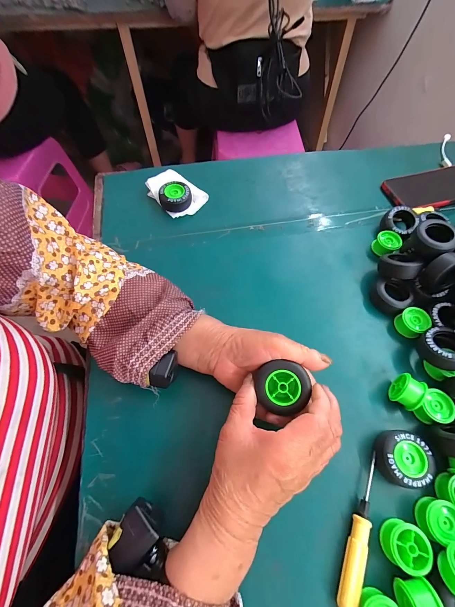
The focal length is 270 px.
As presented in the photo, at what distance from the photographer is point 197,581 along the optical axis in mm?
183

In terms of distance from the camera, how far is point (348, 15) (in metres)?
0.859

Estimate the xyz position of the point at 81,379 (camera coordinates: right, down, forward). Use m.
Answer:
(-0.189, 0.098, 0.349)

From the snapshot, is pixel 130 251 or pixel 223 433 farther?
pixel 130 251

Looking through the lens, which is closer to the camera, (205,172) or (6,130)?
(205,172)

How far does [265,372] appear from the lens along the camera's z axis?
248mm

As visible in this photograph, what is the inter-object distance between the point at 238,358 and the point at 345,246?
0.873ft

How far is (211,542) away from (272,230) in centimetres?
37.1

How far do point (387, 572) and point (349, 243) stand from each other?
0.375 m

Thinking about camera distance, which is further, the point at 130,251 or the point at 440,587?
the point at 130,251

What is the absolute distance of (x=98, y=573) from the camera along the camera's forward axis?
18.5 cm

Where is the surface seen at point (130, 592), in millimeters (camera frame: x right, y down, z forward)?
(-66, 198, 185)

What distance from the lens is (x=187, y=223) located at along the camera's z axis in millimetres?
420

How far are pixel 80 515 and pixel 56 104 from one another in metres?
1.118

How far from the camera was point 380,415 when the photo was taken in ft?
0.983

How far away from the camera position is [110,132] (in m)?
1.408

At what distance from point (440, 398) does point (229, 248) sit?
0.309m

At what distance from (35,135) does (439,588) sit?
3.791 ft

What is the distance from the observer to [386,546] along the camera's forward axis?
0.786ft

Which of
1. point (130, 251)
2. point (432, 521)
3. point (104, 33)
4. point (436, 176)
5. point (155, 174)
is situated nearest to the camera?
point (432, 521)

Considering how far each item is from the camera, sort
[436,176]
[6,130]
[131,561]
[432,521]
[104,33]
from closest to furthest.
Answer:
1. [131,561]
2. [432,521]
3. [436,176]
4. [6,130]
5. [104,33]

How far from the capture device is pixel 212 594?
0.184 m

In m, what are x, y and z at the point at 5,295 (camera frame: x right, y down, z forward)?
(-0.180, -0.007, 0.219)
